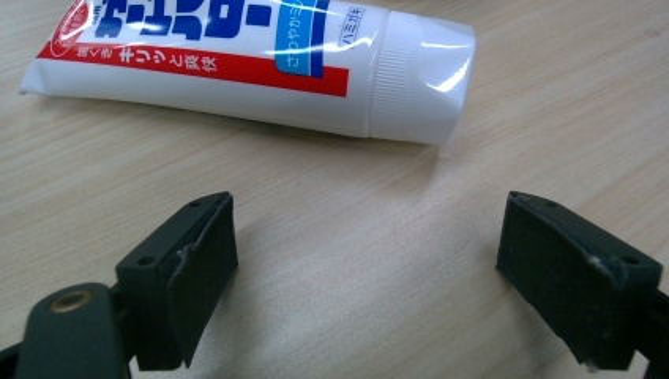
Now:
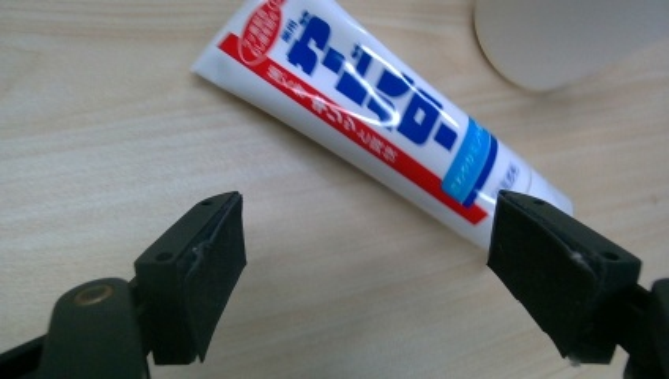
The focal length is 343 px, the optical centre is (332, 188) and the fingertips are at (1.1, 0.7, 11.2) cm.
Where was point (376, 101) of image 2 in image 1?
[179, 23]
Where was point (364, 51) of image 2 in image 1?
out of view
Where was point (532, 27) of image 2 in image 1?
out of view
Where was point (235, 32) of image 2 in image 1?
[48, 38]
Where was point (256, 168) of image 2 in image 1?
[110, 159]
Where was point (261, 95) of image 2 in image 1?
[79, 79]
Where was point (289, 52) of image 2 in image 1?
[96, 30]
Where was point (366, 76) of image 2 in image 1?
[166, 8]
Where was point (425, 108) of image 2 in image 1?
[228, 2]
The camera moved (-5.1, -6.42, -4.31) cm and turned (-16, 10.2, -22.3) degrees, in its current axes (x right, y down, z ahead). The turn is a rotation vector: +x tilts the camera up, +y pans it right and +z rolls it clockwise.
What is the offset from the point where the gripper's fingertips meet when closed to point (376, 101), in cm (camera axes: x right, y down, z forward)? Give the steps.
In image 1: (179, 23)
Lens distortion: small
Without the rotation = (179, 23) rotated by (16, -10.2, 22.3) degrees = (177, -225)
Parallax in y = -225 - 101 = -326 px
Pixels from centre = -225 - 188 = -413 px
Depth = (focal length * move down - pixels from centre * move ahead) / parallax = (343 * (-6.42) - (-413) * (-4.31)) / (-326) = (-2202.06 - 1780.03) / (-326) = -3982.09 / (-326) = 12.2 cm
Right of the camera = (x - centre x) * depth / focal length = (376 - 332) * 12.2 / 343 = 1.6 cm
Down from the camera = (y - centre y) * depth / focal length = (101 - 188) * 12.2 / 343 = -3.1 cm
From the fingertips = (right, down, depth) - fingertips = (1.6, -3.1, 12.2) - (1.1, 0.7, 11.2) = (0.5, -3.8, 1.0) cm
Between the fingers? no
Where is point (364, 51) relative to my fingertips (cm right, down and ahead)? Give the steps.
In image 1: out of view, so can't triangulate
Estimated depth ≈ 12.1 cm
Right of the camera = (x - centre x) * depth / focal length = (364 - 332) * 12.1 / 343 = 1.1 cm
Down from the camera = (y - centre y) * depth / focal length = (51 - 188) * 12.1 / 343 = -4.8 cm
From the fingertips = (right, down, depth) - fingertips = (1.1, -4.8, 12.1) - (1.1, 0.7, 11.2) = (0.0, -5.5, 0.9) cm
Between the fingers? no
